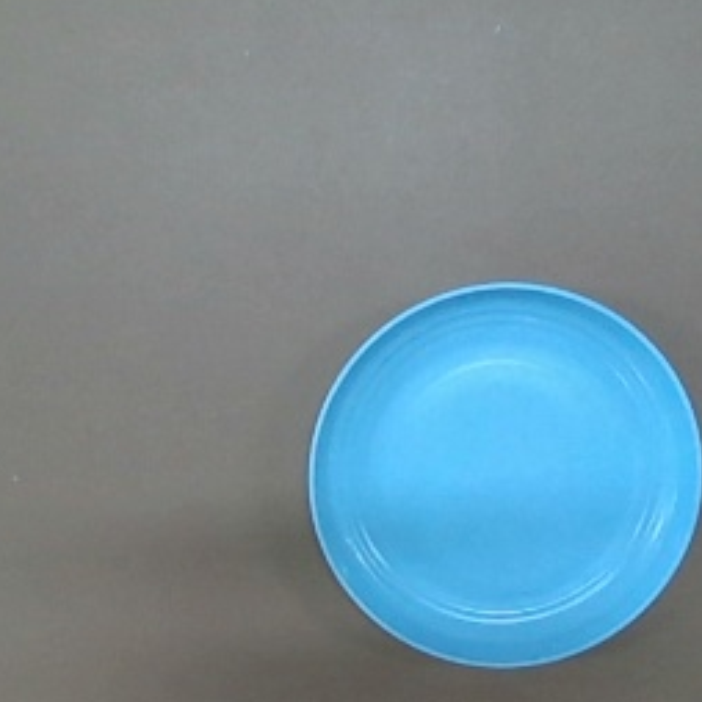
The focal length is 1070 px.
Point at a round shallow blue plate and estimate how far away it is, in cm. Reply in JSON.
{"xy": [507, 479], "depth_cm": 55.6}
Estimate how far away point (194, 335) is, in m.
0.56
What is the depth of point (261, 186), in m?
0.54
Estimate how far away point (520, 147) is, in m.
0.53
